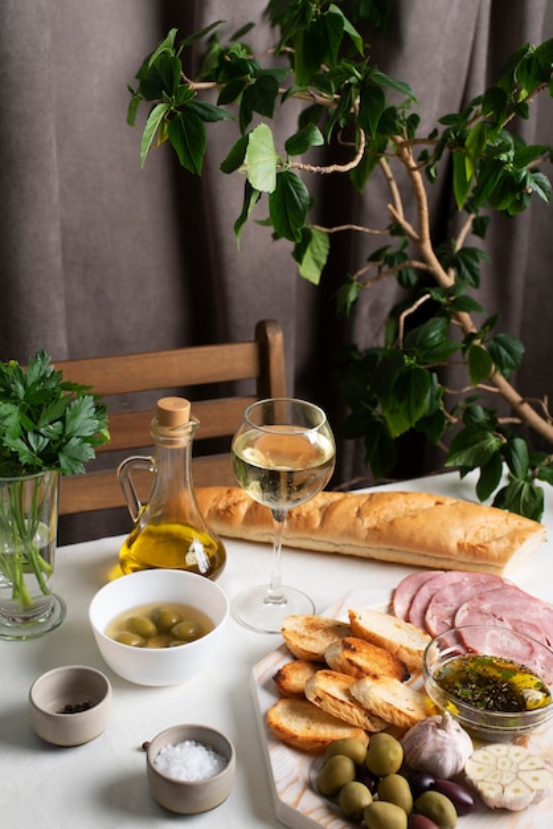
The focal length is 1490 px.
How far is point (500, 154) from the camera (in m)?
1.468
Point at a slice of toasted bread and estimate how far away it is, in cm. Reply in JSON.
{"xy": [308, 726], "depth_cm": 117.6}
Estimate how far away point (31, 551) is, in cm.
127.6
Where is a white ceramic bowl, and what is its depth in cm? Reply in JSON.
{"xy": [164, 595], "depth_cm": 129.6}
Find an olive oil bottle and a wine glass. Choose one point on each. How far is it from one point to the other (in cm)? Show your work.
Olive oil bottle: pixel (168, 502), depth ≈ 134.3 cm
Wine glass: pixel (279, 485), depth ≈ 129.9 cm
Offset in the image plane ≈ 10.2 cm
Depth offset = 134.3 − 129.9 = 4.4 cm
Distance = √(offset in the image plane² + depth offset²) = √(10.2² + 4.4²) = 11.1 cm
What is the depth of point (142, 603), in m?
1.293
